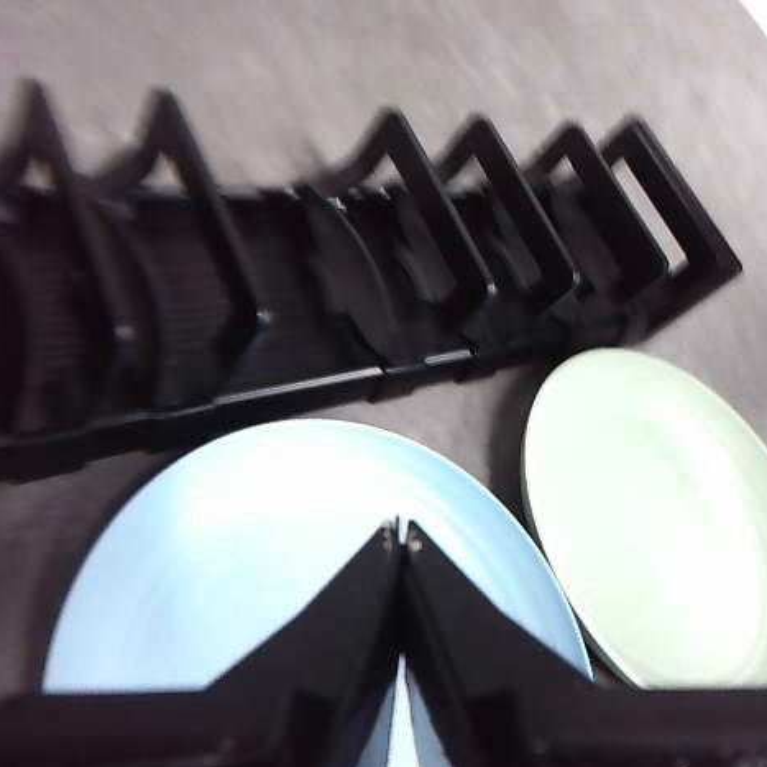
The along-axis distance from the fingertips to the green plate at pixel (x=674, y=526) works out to 24 centimeters.
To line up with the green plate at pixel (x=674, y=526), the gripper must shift right.
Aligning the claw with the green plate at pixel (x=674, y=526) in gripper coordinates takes 15 centimeters to the right and 14 centimeters down.
